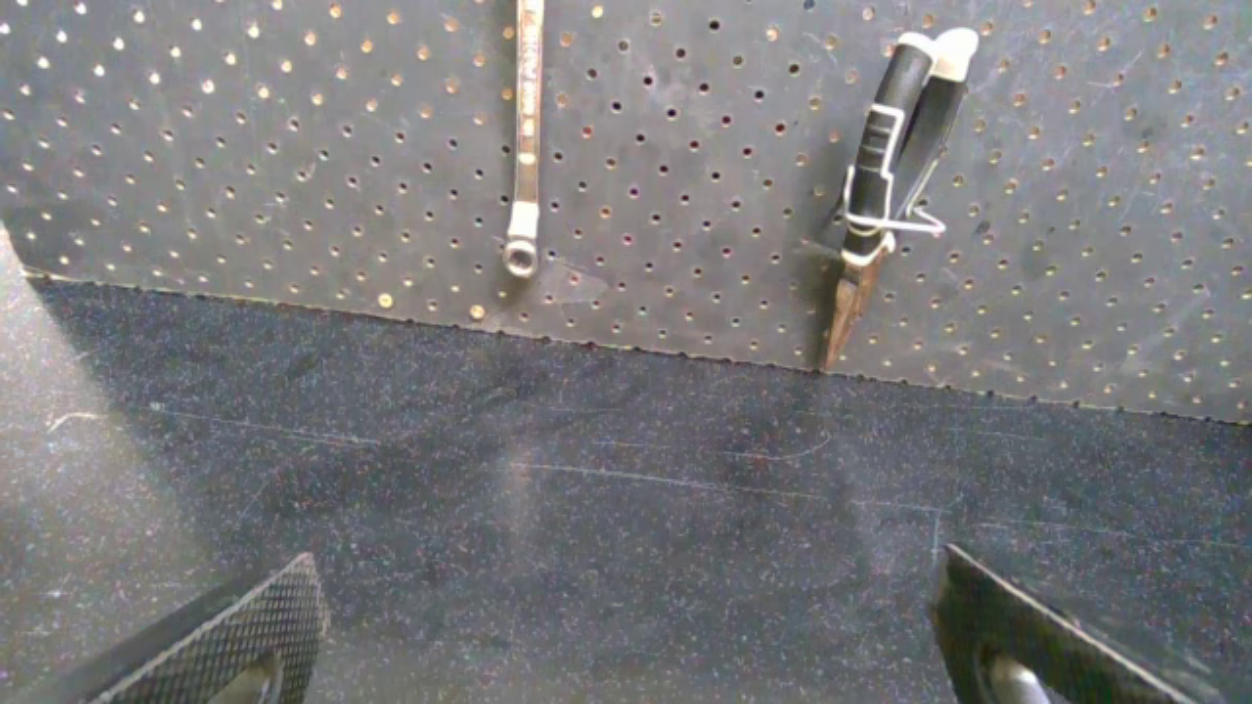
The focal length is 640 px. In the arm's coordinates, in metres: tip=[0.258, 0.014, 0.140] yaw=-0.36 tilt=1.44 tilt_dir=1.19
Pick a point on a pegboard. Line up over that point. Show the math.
Pegboard: at (259, 145)
Spot straight below the gripper: below the picture
Offset right in the picture ≈ -0.188 m
Offset up in the picture ≈ 0.248 m
Picture right, in the arm's axes = (cos(yaw), sin(yaw)) = (cos(-0.36), sin(-0.36)) = (0.936, -0.352)
Picture up, in the arm's axes = (-sin(yaw), cos(yaw)) = (0.352, 0.936)
Move = offset right · picture right + offset up · picture up = -0.188 · (0.936, -0.352) + 0.248 · (0.352, 0.936) = (-0.089, 0.298) m
Goal = tip + move = (0.258, 0.014) + (-0.089, 0.298) = (0.169, 0.312) m
Distance to move = √((-0.089)² + 0.298²) = 0.311 m
Already lined up (within 0.02 m)? 0.311 ≥ 0.02, so no
